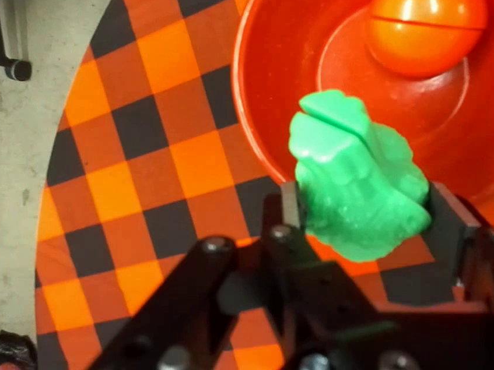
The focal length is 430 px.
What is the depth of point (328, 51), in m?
0.269
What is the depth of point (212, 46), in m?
0.295
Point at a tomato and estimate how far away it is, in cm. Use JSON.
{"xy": [427, 20], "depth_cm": 21.0}
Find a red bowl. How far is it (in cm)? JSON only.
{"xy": [272, 67], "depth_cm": 25.1}
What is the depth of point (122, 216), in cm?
33.9
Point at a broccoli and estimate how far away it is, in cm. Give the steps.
Pixel: (363, 183)
Edges: (345, 95), (376, 259)
Apparent span = sqrt((376 - 345)^2 + (259 - 95)^2) = 167 px
Real span ≈ 5.9 cm
Depth = focal length * real span / apparent span = 430 * 5.9 / 167 = 15.2 cm
